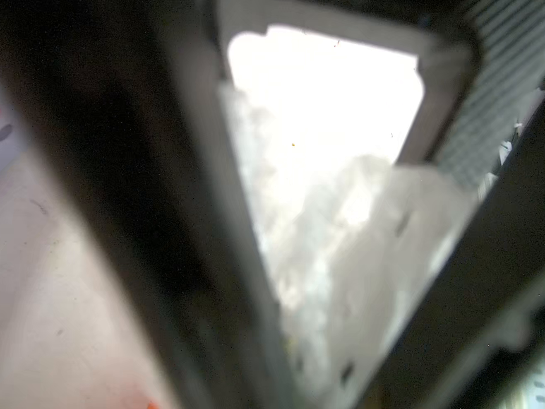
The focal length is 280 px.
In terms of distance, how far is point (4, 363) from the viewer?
0.131 m

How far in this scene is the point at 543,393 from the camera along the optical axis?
0.233 m

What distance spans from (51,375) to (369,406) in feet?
0.513

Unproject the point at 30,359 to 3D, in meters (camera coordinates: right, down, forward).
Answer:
(-0.103, 0.063, 0.134)

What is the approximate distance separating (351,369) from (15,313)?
0.152 meters

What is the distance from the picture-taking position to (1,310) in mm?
136

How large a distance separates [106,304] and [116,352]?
0.87 inches

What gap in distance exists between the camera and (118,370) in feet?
0.466

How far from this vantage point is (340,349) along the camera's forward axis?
0.201 feet

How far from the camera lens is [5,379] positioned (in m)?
0.130

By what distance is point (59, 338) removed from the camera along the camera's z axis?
0.139m

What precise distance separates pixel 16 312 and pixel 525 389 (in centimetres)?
37.2

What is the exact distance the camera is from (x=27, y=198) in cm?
15.0

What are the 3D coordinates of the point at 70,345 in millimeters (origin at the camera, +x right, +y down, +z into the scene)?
(-91, 60, 139)

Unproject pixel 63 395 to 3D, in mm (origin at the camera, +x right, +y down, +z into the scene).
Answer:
(-90, 78, 134)

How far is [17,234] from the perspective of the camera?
0.145m

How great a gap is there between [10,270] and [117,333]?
0.171 ft
